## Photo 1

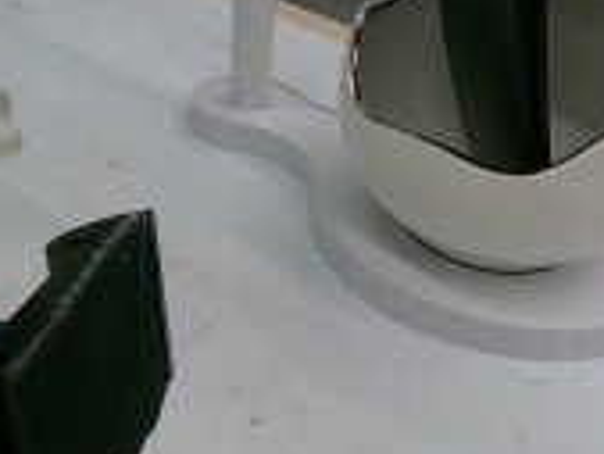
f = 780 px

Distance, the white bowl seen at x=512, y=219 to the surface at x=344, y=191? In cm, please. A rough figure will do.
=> About 10 cm
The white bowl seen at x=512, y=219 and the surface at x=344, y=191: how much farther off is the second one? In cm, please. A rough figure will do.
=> About 8 cm
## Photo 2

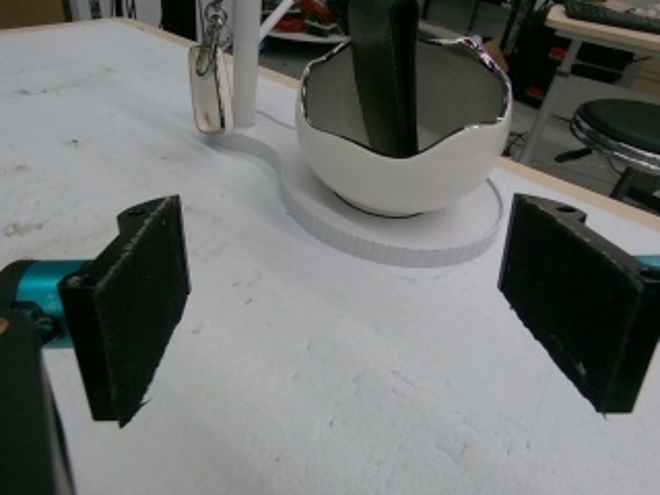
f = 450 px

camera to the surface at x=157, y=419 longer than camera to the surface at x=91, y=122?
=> Nope
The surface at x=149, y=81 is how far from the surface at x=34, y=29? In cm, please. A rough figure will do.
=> About 23 cm
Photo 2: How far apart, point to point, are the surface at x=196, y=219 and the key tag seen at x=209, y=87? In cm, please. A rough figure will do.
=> About 12 cm
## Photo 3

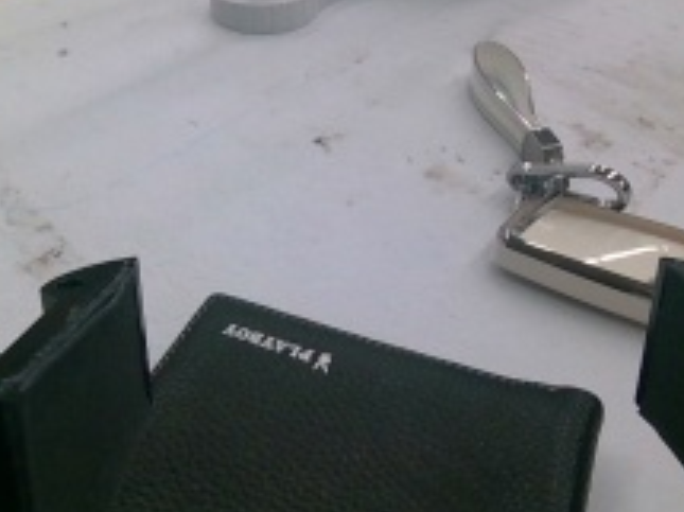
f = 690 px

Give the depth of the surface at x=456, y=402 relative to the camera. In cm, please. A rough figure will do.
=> About 18 cm
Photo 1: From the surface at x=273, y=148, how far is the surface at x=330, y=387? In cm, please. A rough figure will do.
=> About 15 cm
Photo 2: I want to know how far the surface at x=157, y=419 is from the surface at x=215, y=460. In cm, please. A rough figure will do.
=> About 3 cm
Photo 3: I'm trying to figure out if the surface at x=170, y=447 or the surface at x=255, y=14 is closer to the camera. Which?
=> The surface at x=170, y=447
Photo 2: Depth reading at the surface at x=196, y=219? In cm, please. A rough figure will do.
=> About 29 cm
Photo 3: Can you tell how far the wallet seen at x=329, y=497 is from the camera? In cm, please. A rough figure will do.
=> About 16 cm
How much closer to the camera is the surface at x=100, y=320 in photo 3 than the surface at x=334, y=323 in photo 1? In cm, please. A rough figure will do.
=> 20 cm
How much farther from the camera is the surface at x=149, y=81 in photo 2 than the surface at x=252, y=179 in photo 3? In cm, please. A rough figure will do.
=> 19 cm
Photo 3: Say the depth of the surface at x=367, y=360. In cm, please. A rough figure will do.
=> About 19 cm
